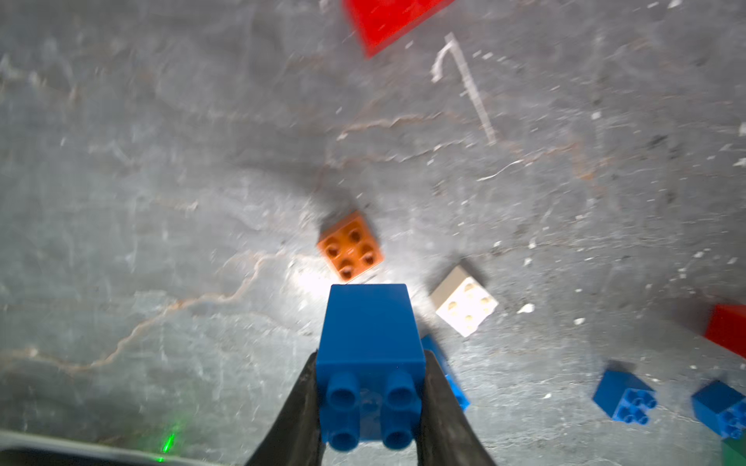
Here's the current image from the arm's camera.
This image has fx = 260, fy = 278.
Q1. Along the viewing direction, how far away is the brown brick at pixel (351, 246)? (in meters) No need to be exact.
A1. It's 0.16m away.

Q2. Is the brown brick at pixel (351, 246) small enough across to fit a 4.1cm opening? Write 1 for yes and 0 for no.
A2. 1

